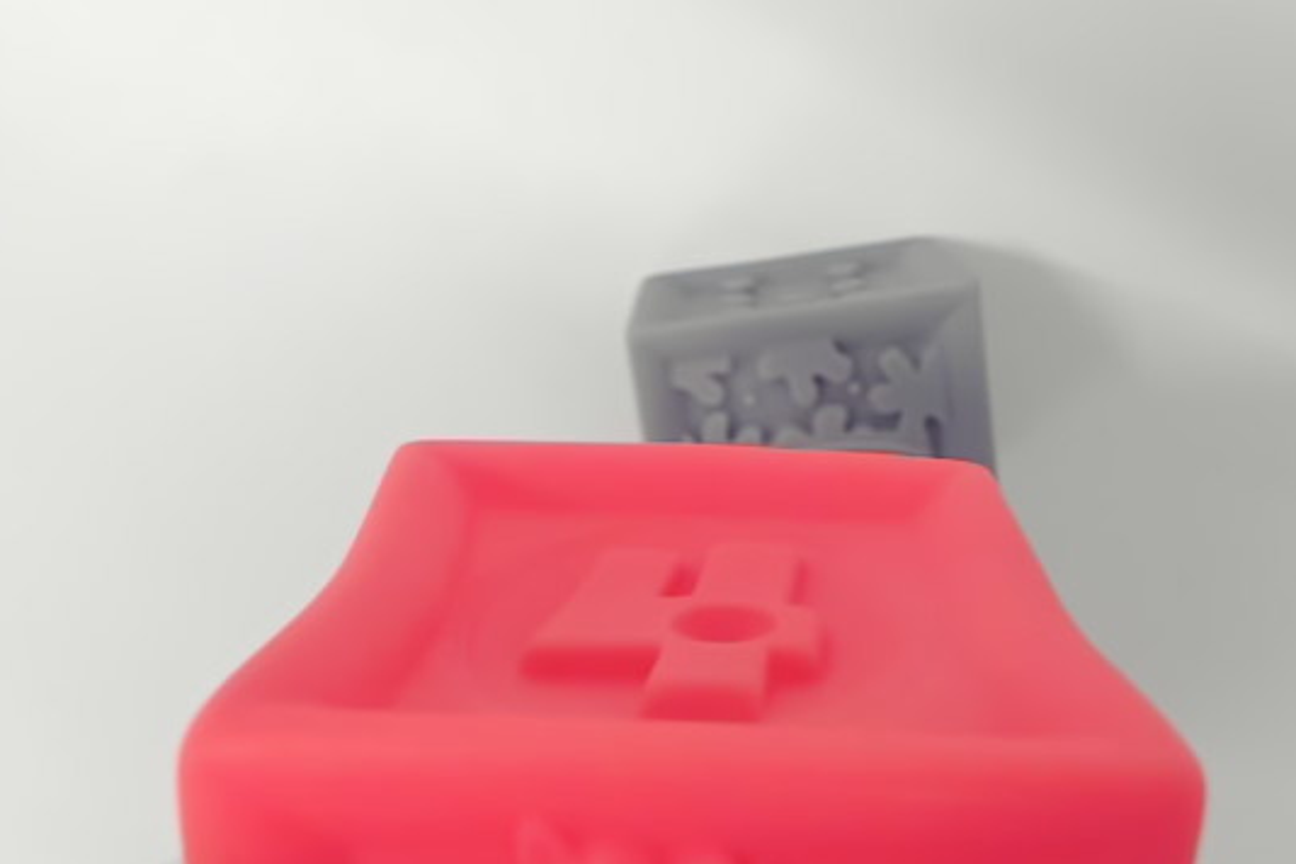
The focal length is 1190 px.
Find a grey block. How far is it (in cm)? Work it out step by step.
Location: (840, 348)
Endpoints: (638, 382), (981, 350)
Apparent span = √((981 - 638)² + (382 - 350)²) = 344 px
Physical span ≈ 5.5 cm
Distance from the camera = focal length · physical span / apparent span = 1190 · 5.5 / 344 = 19.0 cm
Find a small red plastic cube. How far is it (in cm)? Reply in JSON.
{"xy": [624, 853], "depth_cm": 6.6}
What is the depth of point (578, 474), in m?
0.102
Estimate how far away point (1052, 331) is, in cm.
24.1
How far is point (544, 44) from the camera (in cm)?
22.6
